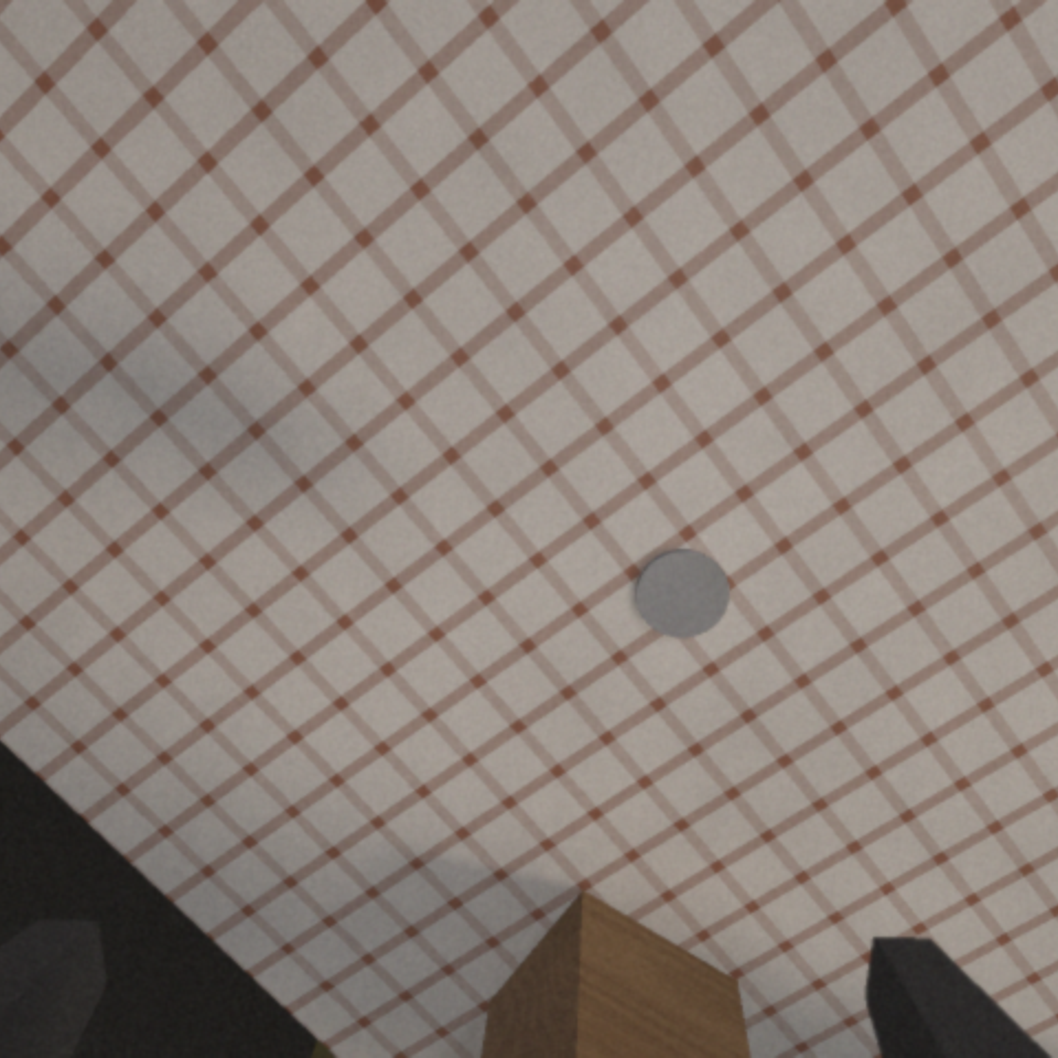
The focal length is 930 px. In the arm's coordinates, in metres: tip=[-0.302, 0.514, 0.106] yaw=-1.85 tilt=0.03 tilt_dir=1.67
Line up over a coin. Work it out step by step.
Coin: at (682, 594)
Going straight down, the gripper lands at: (544, 604)
Error right in the picture ≈ 0.034 m
Error up in the picture ≈ 0.006 m
Picture right, in the arm's axes = (cos(yaw), sin(yaw)) = (cos(-1.85), sin(-1.85)) = (-0.276, -0.961)
Picture up, in the arm's axes = (-sin(yaw), cos(yaw)) = (0.961, -0.276)
Move = error right · picture right + error up · picture up = 0.034 · (-0.276, -0.961) + 0.006 · (0.961, -0.276) = (-0.004, -0.034) m
Target = tip + move = (-0.302, 0.514) + (-0.004, -0.034) = (-0.306, 0.480) m
Length of the move = √((-0.004)² + (-0.034)²) = 0.034 m
Already lined up (within 0.02 m)? 0.034 ≥ 0.02, so no
